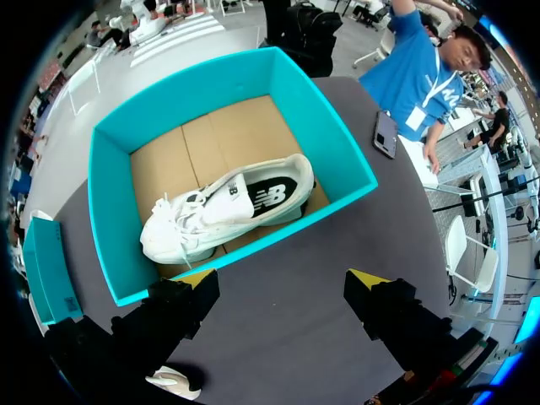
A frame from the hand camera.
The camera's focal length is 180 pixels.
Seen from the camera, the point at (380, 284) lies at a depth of 7.8 centimeters.
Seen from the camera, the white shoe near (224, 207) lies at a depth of 20.1 centimeters.
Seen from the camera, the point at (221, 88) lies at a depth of 27.3 centimeters.
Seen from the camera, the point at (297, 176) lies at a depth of 26.9 centimeters.
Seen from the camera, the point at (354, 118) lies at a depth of 39.0 centimeters.
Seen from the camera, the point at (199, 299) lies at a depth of 7.8 centimeters.
